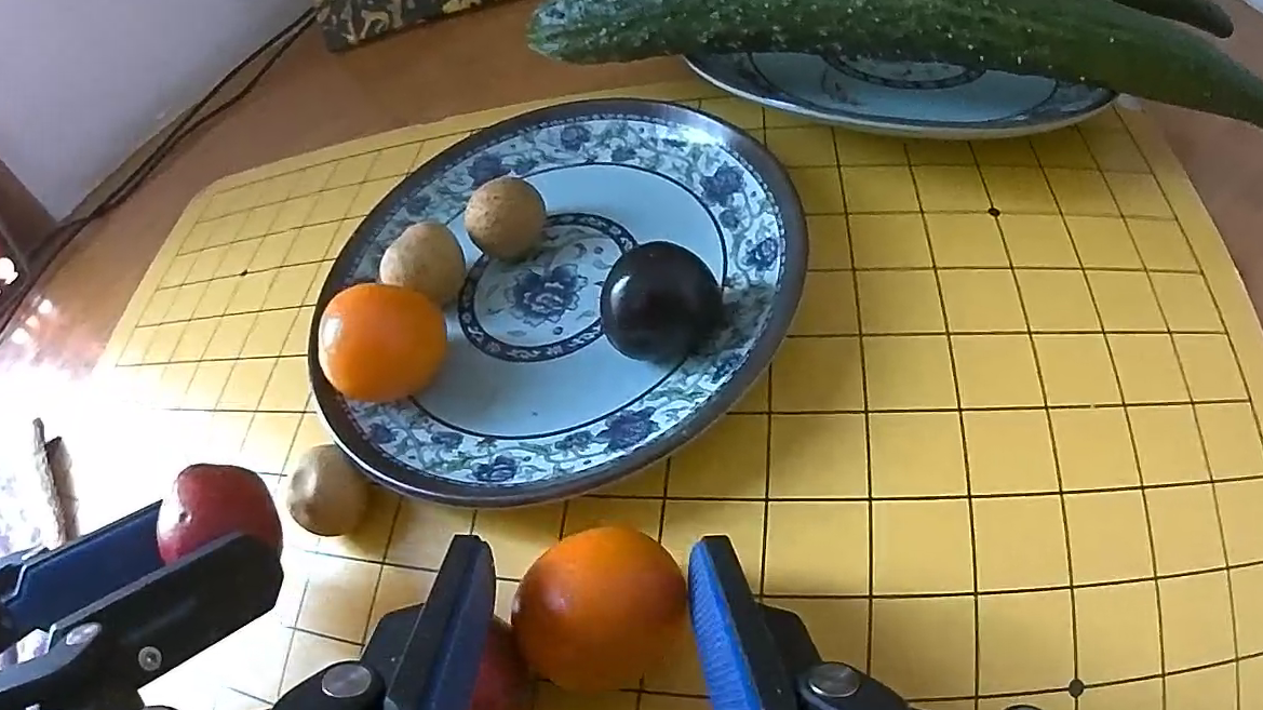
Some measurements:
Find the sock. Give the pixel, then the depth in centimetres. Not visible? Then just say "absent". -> absent
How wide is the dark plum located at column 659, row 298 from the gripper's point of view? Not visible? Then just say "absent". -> 3.0 centimetres
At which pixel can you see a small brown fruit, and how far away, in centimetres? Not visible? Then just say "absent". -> column 327, row 487, 15.7 centimetres
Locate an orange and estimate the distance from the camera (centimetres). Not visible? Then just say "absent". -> column 598, row 611, 11.1 centimetres
